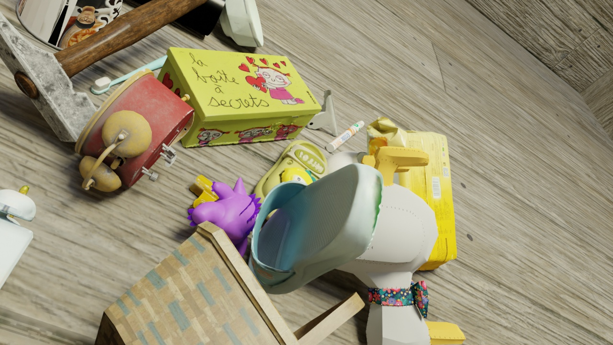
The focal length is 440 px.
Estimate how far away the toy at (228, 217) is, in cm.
50.7
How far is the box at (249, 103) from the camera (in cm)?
65.1
